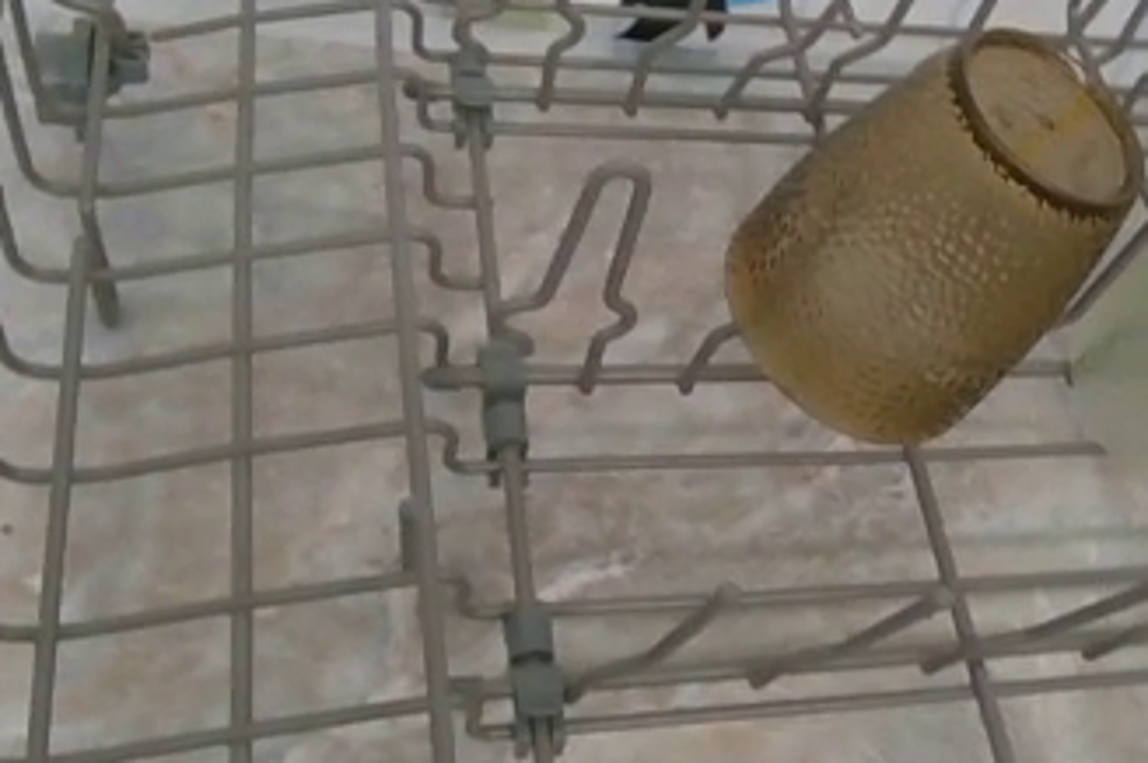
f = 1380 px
The amber cup at pixel (932, 239) is roughly 2.4 in across.
The overall length of the amber cup at pixel (932, 239) works out to 3.8 in.
